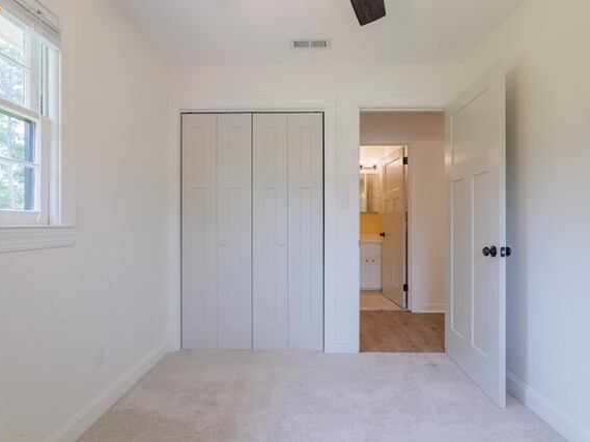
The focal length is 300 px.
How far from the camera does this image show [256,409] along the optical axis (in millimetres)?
1734

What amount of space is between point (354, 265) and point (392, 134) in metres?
1.92

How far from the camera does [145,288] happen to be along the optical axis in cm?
218

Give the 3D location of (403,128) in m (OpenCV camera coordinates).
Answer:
(1.31, -1.10, 3.60)

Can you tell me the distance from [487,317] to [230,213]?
197cm

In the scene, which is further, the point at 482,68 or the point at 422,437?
the point at 482,68

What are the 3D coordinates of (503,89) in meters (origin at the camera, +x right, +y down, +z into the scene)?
(1.20, -0.76, 1.72)

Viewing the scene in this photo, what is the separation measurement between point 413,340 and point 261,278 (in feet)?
4.92

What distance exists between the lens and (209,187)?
8.34 feet

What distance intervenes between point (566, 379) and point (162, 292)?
2.61 metres

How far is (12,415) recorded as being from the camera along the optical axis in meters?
1.20

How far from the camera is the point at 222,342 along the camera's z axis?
8.36 feet

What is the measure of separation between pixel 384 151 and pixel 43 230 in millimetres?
4220

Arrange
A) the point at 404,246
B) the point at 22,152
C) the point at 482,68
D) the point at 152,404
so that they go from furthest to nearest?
1. the point at 404,246
2. the point at 482,68
3. the point at 152,404
4. the point at 22,152

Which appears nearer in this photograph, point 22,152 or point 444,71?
point 22,152

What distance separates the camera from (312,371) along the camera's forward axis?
85.9 inches

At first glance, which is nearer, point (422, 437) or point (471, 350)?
point (422, 437)

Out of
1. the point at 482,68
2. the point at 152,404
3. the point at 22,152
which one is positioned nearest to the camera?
the point at 22,152

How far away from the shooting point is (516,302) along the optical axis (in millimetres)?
1827

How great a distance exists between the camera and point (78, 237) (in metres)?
1.55

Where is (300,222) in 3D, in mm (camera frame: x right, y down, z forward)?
(46, 9, 2523)

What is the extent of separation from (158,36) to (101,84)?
69 cm

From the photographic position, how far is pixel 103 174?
174cm
